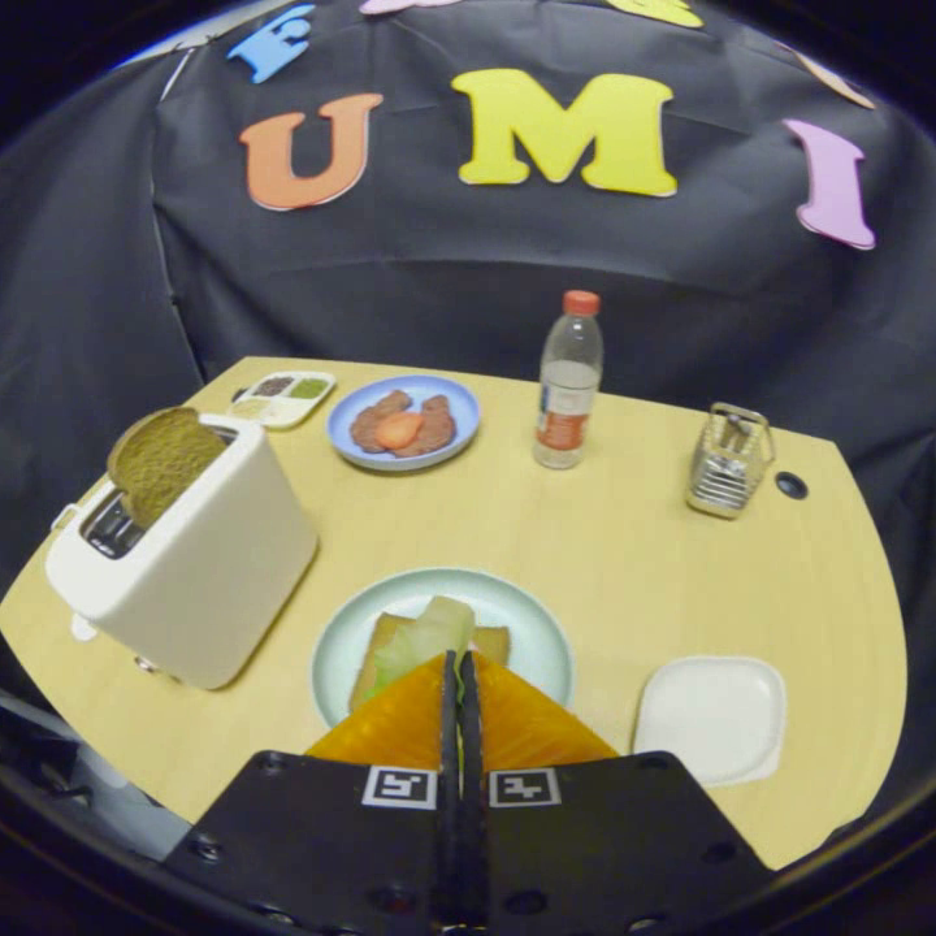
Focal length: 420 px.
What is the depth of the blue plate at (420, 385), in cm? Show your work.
Physical span ≈ 20.9 cm
Edge pixels: (329, 435), (478, 411)
Span in pixels = sqrt((478 - 329)^2 + (435 - 411)^2) = 151 px
Depth = focal length * physical span / span in pixels = 420 * 20.9 / 151 = 58.1 cm
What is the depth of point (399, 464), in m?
0.49
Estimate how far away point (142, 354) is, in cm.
73.1
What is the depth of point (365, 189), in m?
0.57
